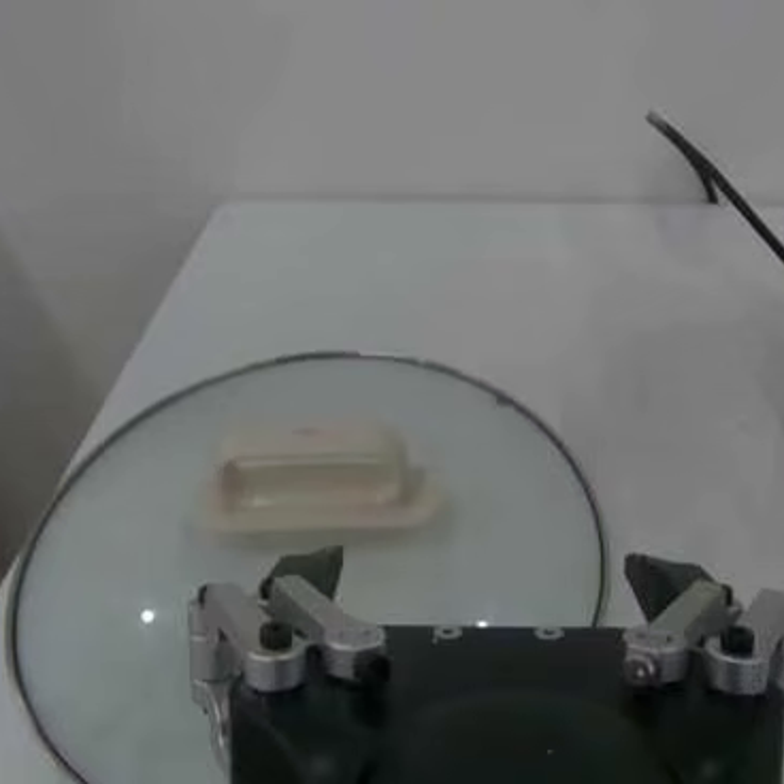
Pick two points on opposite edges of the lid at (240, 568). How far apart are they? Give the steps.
True span ~ 28.7 cm
Edges: (10, 667), (553, 436)
Apparent span = sqrt((553 - 10)**2 + (667 - 436)**2) = 590 px
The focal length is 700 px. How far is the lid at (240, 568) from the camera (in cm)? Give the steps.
Depth = focal length * true span / apparent span = 700 * 28.7 / 590 = 34.1 cm
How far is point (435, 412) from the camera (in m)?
0.422
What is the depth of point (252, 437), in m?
0.321
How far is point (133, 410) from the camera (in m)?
0.423
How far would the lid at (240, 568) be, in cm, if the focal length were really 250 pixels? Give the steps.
Depth = focal length * true span / apparent span = 250 * 28.7 / 590 = 12.2 cm
